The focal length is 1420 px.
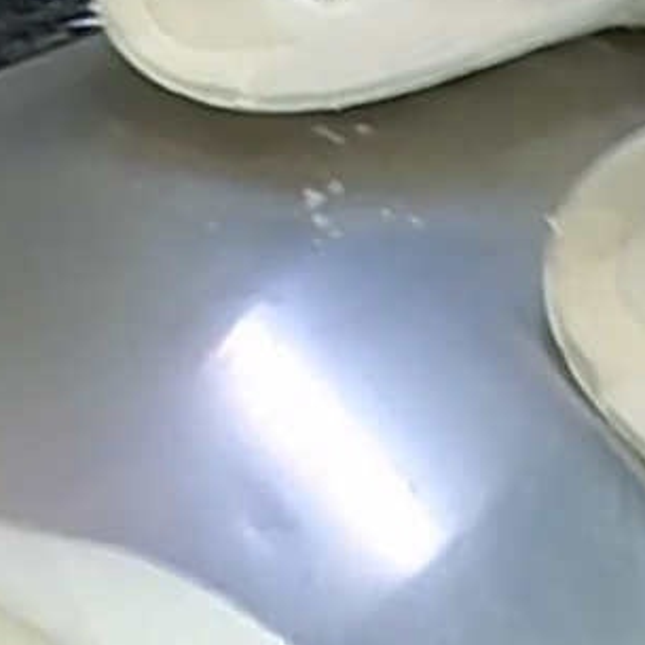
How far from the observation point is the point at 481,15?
55.6 cm

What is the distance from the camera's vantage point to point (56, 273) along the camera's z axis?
1.873 ft

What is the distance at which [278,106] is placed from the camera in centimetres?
54.1

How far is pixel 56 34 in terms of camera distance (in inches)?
23.44

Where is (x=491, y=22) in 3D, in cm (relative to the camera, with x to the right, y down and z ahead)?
(6.6, -11.8, 54.9)

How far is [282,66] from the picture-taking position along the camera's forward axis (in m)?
0.558

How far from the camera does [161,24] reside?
0.557 m

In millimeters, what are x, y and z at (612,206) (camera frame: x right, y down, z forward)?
(102, -41, 496)

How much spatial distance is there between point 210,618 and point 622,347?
0.606 feet

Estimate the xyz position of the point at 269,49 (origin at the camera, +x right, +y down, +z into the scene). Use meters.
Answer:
(-0.021, -0.108, 0.560)

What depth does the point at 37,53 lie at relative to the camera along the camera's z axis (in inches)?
23.15

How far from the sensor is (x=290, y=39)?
1.852 feet

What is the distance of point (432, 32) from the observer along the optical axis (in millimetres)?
554
